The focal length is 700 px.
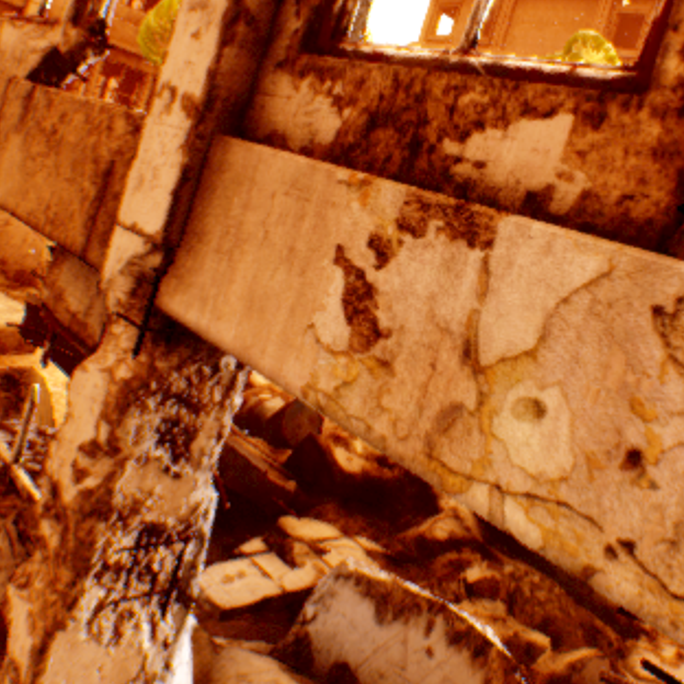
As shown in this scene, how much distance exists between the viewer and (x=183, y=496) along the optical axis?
311 centimetres

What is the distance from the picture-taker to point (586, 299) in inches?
57.6

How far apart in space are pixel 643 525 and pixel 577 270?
0.53 m

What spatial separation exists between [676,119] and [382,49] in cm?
111

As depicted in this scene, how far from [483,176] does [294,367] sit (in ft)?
2.60

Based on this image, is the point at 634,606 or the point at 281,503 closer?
the point at 634,606

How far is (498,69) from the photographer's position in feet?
6.13

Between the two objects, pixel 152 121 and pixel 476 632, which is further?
pixel 476 632

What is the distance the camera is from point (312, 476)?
26.2 ft

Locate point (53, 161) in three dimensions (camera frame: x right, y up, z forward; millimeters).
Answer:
(-1355, 900, 3586)

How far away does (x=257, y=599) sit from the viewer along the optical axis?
5544mm

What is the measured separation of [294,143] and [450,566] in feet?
16.6

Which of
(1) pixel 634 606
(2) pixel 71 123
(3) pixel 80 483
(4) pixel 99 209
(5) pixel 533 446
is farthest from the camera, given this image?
(2) pixel 71 123

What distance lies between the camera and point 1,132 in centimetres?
414

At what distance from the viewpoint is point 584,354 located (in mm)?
1463

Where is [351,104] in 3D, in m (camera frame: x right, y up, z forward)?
(0.04, 0.78, 2.23)

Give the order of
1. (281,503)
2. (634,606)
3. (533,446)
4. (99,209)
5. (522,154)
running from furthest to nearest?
(281,503)
(99,209)
(522,154)
(533,446)
(634,606)

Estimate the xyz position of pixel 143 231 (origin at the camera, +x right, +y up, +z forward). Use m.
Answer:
(-0.71, 0.43, 2.73)

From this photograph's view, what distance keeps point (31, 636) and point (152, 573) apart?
0.44 m

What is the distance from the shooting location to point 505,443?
1601mm

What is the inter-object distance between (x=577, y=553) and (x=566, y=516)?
0.24ft

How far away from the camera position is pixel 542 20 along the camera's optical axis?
27954mm
